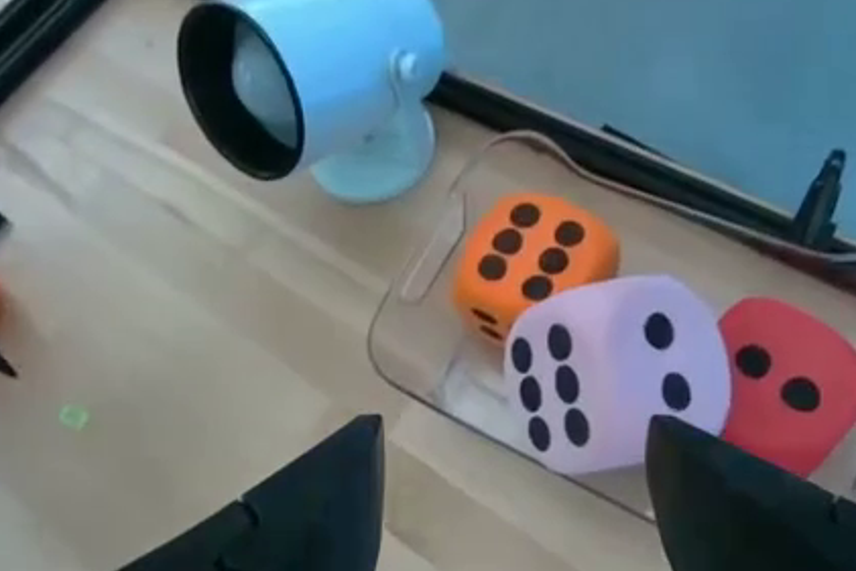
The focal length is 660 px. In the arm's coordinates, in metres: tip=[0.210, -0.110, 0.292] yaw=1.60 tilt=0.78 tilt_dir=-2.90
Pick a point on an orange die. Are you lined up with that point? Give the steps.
Orange die: pixel (539, 250)
Where the gripper would land if lowered straight down: (590, 568)
Error right in the image ≈ -0.013 m
Error up in the image ≈ 0.168 m
Image right, in the arm's axes = (cos(yaw), sin(yaw)) = (cos(1.60), sin(1.60)) = (-0.029, 1.000)
Image up, in the arm's axes = (-sin(yaw), cos(yaw)) = (-1.000, -0.029)
Move = error right × image right + error up × image up = -0.013 × (-0.029, 1.000) + 0.168 × (-1.000, -0.029) = (-0.168, -0.018) m
Goal = tip + move = (0.210, -0.110) + (-0.168, -0.018) = (0.042, -0.128) m
Length of the move = √((-0.168)² + (-0.018)²) = 0.169 m
Lined up (within 0.02 m)? 0.169 ≥ 0.02, so no
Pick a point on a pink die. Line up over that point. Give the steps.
Pink die: pixel (617, 354)
Where the gripper would land if lowered straight down: (590, 568)
Error right in the image ≈ 0.022 m
Error up in the image ≈ 0.078 m
Image right, in the arm's axes = (cos(yaw), sin(yaw)) = (cos(1.60), sin(1.60)) = (-0.029, 1.000)
Image up, in the arm's axes = (-sin(yaw), cos(yaw)) = (-1.000, -0.029)
Move = error right × image right + error up × image up = 0.022 × (-0.029, 1.000) + 0.078 × (-1.000, -0.029) = (-0.079, 0.020) m
Goal = tip + move = (0.210, -0.110) + (-0.079, 0.020) = (0.131, -0.090) m
Length of the move = √((-0.079)² + 0.020²) = 0.081 m
Lined up already (within 0.02 m)? 0.081 ≥ 0.02, so no
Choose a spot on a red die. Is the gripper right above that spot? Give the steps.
Red die: pixel (802, 376)
Where the gripper would land if lowered straight down: (590, 568)
Error right in the image ≈ 0.115 m
Error up in the image ≈ 0.085 m
Image right, in the arm's axes = (cos(yaw), sin(yaw)) = (cos(1.60), sin(1.60)) = (-0.029, 1.000)
Image up, in the arm's axes = (-sin(yaw), cos(yaw)) = (-1.000, -0.029)
Move = error right × image right + error up × image up = 0.115 × (-0.029, 1.000) + 0.085 × (-1.000, -0.029) = (-0.088, 0.113) m
Goal = tip + move = (0.210, -0.110) + (-0.088, 0.113) = (0.122, 0.003) m
Length of the move = √((-0.088)² + 0.113²) = 0.143 m
Lined up (within 0.02 m)? 0.143 ≥ 0.02, so no
